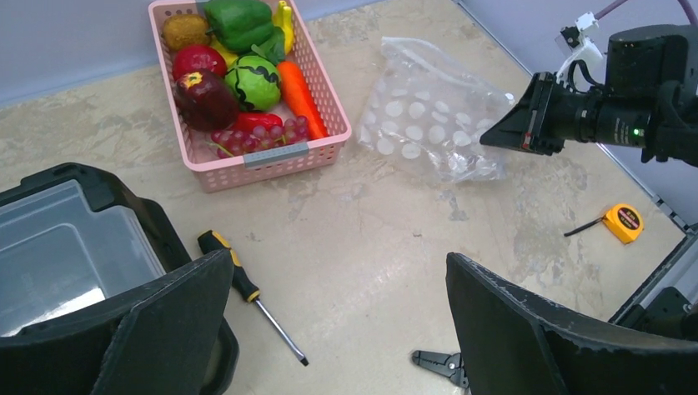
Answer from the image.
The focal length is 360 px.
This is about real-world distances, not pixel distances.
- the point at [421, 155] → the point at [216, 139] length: 31 centimetres
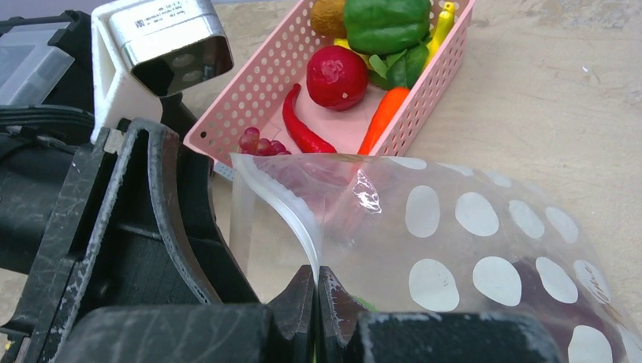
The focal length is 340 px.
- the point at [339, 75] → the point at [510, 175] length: 21 centimetres
